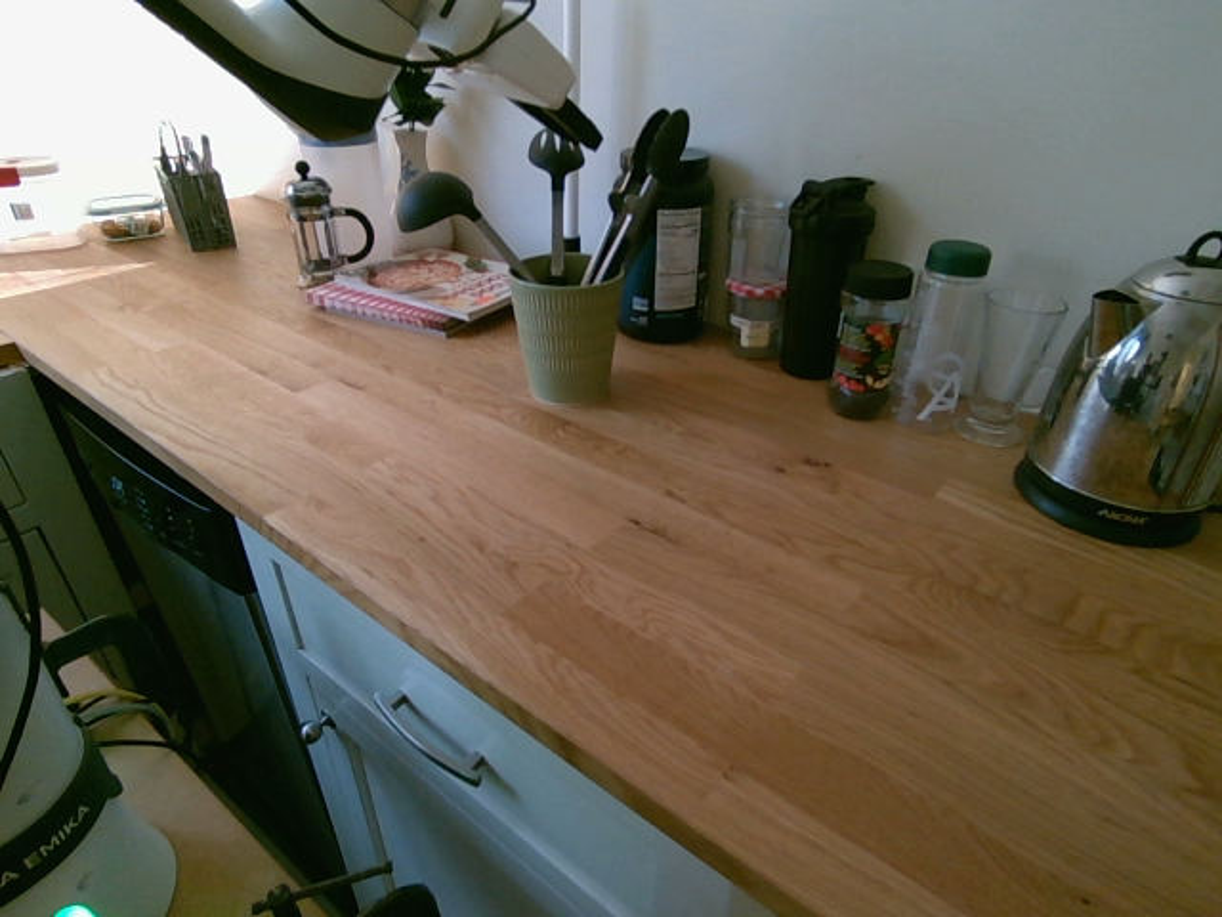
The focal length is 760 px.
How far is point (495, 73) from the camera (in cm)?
61.3
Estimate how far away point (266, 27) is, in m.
0.490
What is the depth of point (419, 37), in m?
0.552
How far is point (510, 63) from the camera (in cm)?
61.2
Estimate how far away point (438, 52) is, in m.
0.612
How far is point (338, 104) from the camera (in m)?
0.534
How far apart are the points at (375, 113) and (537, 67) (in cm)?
14.5
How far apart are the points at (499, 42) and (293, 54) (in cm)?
17.1
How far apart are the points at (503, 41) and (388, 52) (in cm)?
11.1
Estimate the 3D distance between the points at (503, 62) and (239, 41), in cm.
20.7
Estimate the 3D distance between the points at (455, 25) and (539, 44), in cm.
6.7
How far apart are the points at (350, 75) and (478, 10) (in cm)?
13.0
